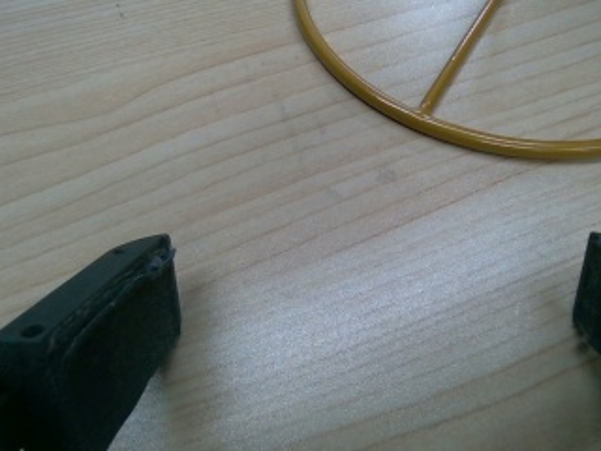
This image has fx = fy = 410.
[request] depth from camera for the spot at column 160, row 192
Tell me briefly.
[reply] Around 0.122 m.
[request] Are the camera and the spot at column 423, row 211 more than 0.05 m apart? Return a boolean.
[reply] True
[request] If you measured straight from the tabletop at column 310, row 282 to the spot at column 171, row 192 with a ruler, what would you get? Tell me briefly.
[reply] Best guess: 0.049 m.
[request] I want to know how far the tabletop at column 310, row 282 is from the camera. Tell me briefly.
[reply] Approximately 0.107 m.
